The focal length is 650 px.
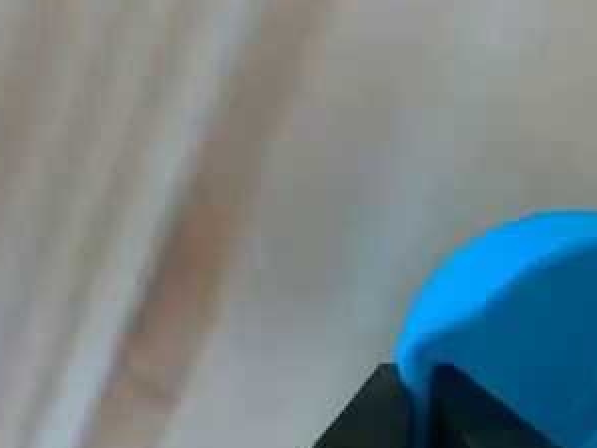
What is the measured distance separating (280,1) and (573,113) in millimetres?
60

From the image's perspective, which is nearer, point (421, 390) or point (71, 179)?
point (421, 390)

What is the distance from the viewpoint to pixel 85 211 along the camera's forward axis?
0.426 ft

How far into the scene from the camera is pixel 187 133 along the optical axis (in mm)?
127

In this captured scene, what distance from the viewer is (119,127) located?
12.7cm

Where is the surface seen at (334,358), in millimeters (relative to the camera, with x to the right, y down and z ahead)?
(8, 28, 135)

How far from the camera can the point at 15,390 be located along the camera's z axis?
13.6 cm

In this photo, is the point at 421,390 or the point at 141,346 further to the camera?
the point at 141,346

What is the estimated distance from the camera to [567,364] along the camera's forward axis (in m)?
0.12

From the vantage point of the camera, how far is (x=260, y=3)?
123mm

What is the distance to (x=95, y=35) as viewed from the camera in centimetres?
12.4

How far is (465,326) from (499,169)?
40 mm

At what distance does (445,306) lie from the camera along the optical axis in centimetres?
10.8

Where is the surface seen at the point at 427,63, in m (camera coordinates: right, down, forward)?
(0.025, -0.030, 0.124)

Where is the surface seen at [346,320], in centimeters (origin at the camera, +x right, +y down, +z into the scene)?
(1.0, 2.0, 13.3)

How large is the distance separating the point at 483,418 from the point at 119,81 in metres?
0.09

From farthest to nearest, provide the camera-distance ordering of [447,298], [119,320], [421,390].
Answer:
[119,320]
[447,298]
[421,390]

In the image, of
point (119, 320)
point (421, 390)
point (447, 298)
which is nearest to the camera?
point (421, 390)

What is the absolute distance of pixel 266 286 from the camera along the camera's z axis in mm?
132

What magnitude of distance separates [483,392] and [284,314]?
53 mm

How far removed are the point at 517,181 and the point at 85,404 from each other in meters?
0.10
